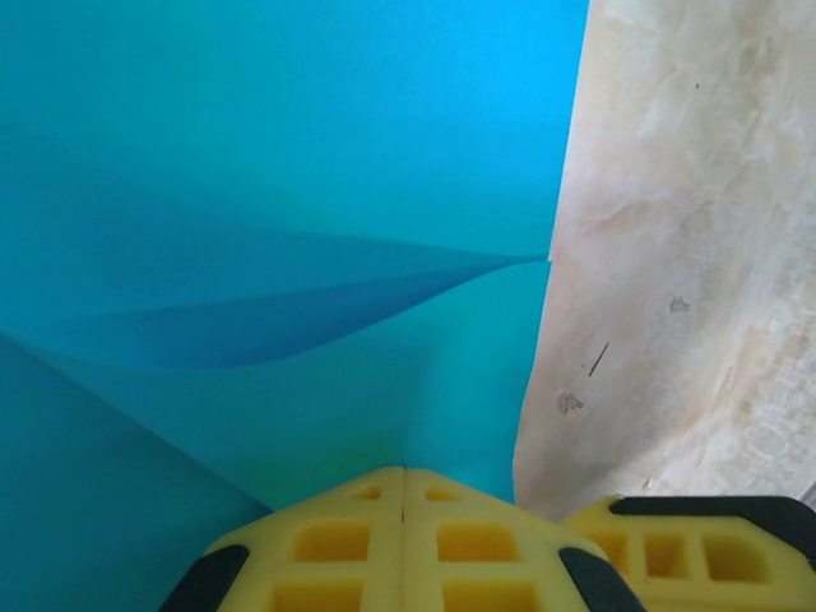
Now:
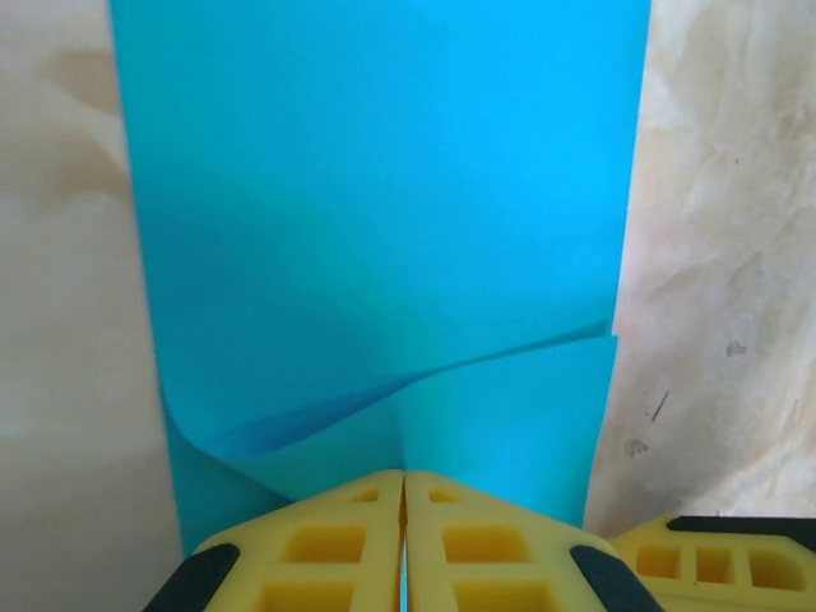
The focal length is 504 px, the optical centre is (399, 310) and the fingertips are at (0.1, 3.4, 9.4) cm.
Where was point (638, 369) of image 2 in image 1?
[577, 312]
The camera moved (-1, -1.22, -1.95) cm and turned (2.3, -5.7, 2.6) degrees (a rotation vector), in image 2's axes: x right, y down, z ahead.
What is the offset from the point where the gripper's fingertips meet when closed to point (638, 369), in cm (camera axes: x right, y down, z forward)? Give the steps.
In image 1: (577, 312)
Lens distortion: small
Corrected for the turn = (577, 312) rotated by (-2.3, 5.7, -2.6) degrees = (636, 323)
Disparity in y = 323 − 369 = -46 px
Pixels from centre = 323 − 310 = 13 px
Depth = (focal length × move down − pixels from centre × move ahead) ÷ disparity = (504 × (-1.22) − 13 × (-1.95)) ÷ (-46) = (-614.88 − (-25.35)) ÷ (-46) = -589.53 ÷ (-46) = 12.8 cm
Right of the camera = (x − centre x) × depth ÷ focal length = (638 − 399) × 12.8 ÷ 504 = 6.1 cm
Down from the camera = (y − centre y) × depth ÷ focal length = (369 − 310) × 12.8 ÷ 504 = 1.5 cm
Offset = (right, down, depth) − fingertips = (6.1, 1.5, 12.8) − (0.1, 3.4, 9.4) = (6.0, -1.9, 3.4) cm
Between the fingers? no
